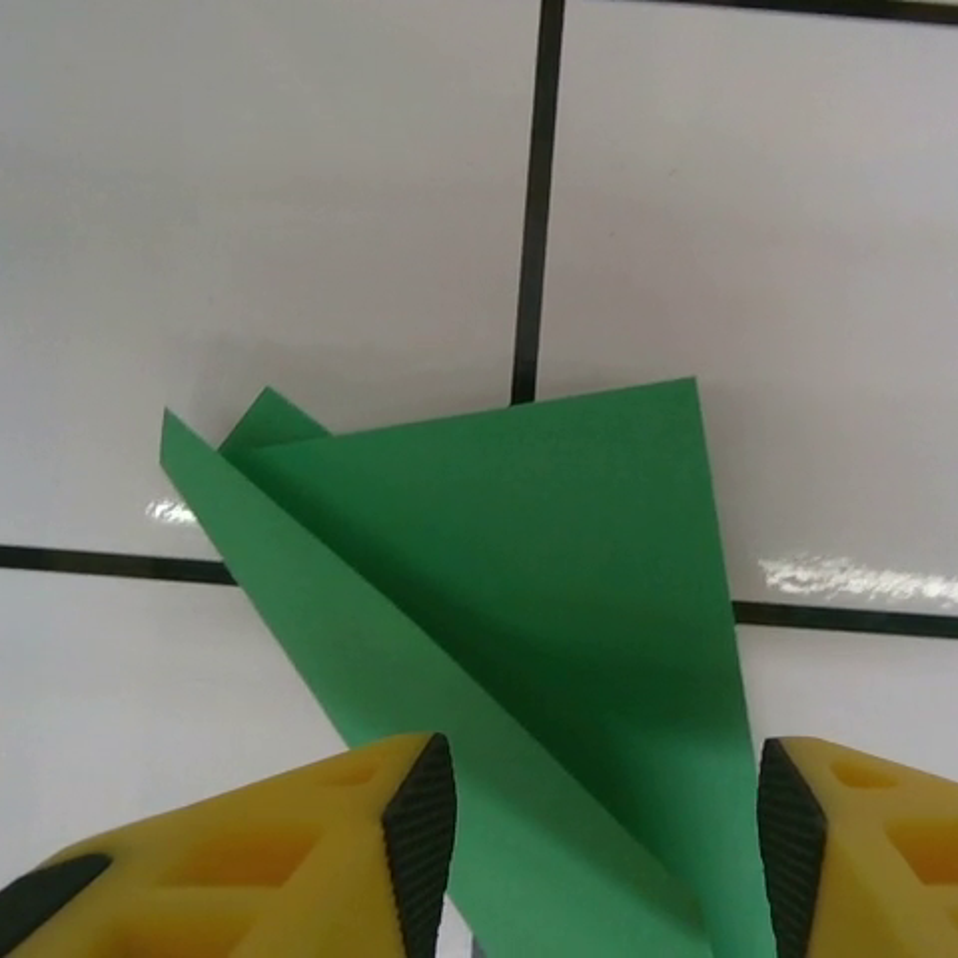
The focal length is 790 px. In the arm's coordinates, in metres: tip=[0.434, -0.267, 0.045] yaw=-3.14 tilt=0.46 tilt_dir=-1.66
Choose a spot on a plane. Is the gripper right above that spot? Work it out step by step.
Plane: at (541, 601)
Going straight down, the gripper lands at: (598, 714)
Offset right in the picture ≈ -0.008 m
Offset up in the picture ≈ 0.017 m
Picture right, in the arm's axes = (cos(yaw), sin(yaw)) = (cos(-3.14), sin(-3.14)) = (-1.000, -0.002)
Picture up, in the arm's axes = (-sin(yaw), cos(yaw)) = (0.002, -1.000)
Move = offset right * picture right + offset up * picture up = -0.008 * (-1.000, -0.002) + 0.017 * (0.002, -1.000) = (0.008, -0.017) m
Goal = tip + move = (0.434, -0.267) + (0.008, -0.017) = (0.442, -0.284) m
Distance to move = sqrt(0.008^2 + (-0.017)^2) = 0.019 m
Lined up (within 0.02 m)? 0.019 < 0.02, so yes
